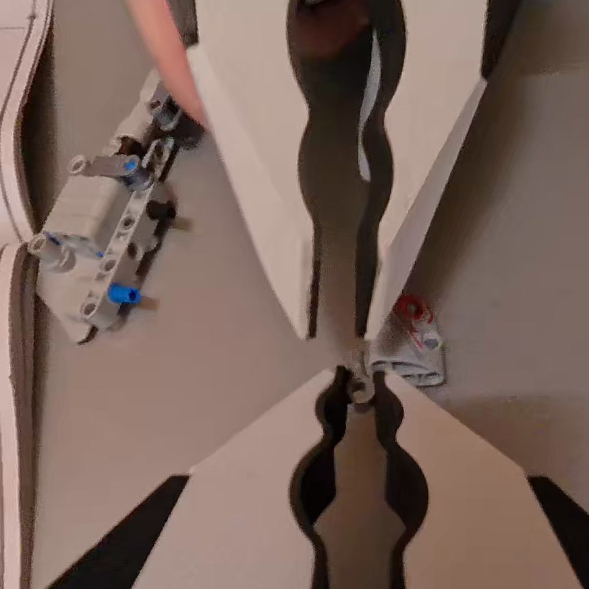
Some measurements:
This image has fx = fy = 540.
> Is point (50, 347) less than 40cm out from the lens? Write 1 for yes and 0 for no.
1
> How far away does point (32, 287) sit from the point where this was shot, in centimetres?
roughly 20.2cm
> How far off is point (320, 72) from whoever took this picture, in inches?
roughly 9.5in
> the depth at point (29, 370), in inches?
roughly 7.4in
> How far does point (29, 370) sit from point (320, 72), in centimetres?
roughly 15.5cm
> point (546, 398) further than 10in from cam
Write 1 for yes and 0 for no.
0
